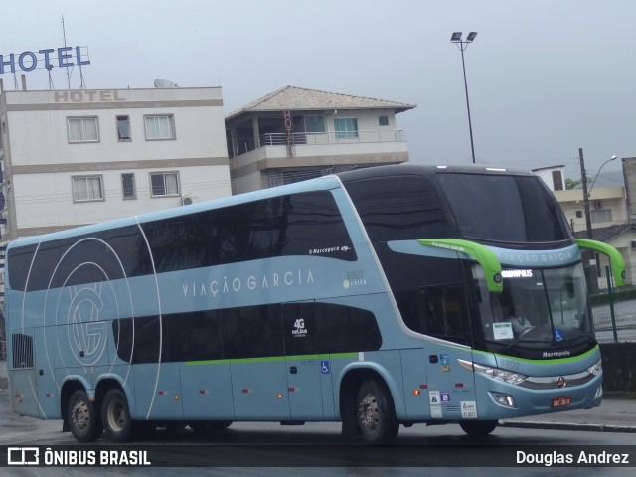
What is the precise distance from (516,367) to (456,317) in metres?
1.07

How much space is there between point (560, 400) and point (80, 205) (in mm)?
46084

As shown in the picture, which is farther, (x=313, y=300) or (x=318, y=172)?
(x=318, y=172)

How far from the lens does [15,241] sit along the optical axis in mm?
23250

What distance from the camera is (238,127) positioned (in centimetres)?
6406

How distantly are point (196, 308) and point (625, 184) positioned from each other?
6592cm

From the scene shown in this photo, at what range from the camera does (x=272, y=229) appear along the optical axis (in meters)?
17.1

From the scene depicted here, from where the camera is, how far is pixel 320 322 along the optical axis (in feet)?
53.5

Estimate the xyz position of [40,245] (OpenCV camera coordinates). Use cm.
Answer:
(-599, 16, 2222)

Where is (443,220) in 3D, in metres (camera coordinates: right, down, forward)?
(1.80, -0.26, 14.71)

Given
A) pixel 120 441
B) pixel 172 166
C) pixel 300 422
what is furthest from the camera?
pixel 172 166

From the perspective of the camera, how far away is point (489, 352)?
46.5 ft

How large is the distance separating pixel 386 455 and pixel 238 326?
434 centimetres

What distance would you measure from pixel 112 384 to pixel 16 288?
377 centimetres

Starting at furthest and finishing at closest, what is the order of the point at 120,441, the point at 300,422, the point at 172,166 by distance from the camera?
1. the point at 172,166
2. the point at 120,441
3. the point at 300,422

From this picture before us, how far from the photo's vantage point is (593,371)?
49.4 ft

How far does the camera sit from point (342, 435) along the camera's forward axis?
17312mm

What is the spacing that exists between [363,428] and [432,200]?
3.63 metres

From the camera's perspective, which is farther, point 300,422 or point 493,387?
point 300,422

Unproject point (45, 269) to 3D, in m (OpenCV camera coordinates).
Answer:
(-5.83, 0.67, 22.02)

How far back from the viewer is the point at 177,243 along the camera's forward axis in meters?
19.1

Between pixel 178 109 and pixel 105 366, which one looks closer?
pixel 105 366

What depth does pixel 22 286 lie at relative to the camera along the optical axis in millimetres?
22656
